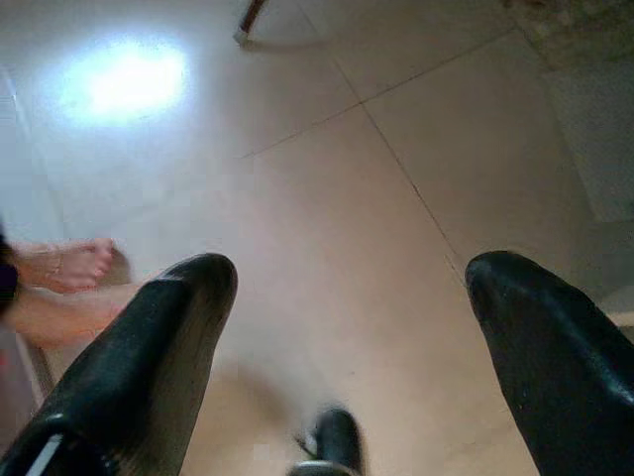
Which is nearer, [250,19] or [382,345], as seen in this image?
[382,345]

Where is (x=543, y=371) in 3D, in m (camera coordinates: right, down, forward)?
(0.040, 0.025, 0.072)

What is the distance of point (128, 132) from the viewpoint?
0.711 m

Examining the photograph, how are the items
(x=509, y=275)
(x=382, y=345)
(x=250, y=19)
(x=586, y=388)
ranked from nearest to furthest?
(x=586, y=388) → (x=509, y=275) → (x=382, y=345) → (x=250, y=19)

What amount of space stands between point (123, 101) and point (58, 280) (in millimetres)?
329

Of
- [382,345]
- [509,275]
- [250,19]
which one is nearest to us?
[509,275]

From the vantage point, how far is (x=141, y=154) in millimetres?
701

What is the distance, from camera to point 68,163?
703 millimetres

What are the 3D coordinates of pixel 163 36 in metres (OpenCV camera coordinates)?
(-0.292, -0.362, 0.755)

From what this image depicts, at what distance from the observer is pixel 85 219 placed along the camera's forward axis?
0.680 meters

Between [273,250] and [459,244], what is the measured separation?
0.298m

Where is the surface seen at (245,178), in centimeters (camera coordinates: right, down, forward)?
(-12.6, -8.6, 68.4)

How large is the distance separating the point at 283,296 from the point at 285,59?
0.433m

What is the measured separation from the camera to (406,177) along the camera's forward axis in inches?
26.73

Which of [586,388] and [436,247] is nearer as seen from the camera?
[586,388]

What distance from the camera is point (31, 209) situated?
0.688 metres

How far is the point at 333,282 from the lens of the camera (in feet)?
2.085

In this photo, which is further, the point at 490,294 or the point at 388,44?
the point at 388,44

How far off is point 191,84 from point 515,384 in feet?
2.500

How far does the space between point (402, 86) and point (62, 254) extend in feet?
2.126

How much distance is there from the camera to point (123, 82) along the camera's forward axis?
734 mm

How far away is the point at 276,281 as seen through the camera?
640mm
